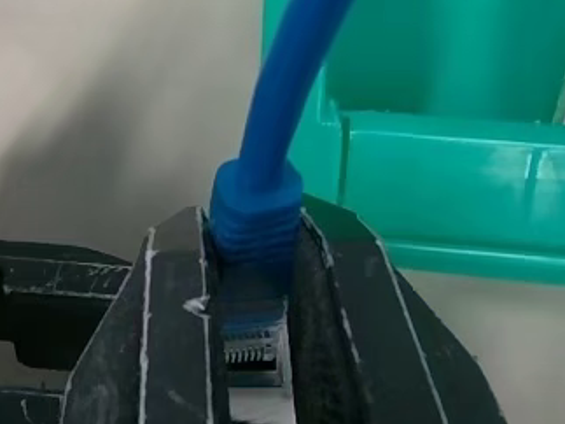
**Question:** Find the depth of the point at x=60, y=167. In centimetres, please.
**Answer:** About 15.2cm from the camera.

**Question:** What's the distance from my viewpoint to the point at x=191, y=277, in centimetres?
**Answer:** Depth: 7.3cm.

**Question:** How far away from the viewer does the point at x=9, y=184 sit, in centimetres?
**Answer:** It's about 14.8cm away.

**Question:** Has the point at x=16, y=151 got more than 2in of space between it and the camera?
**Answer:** Yes

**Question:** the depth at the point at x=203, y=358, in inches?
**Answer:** That's 2.5in.

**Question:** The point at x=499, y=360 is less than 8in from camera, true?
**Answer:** Yes

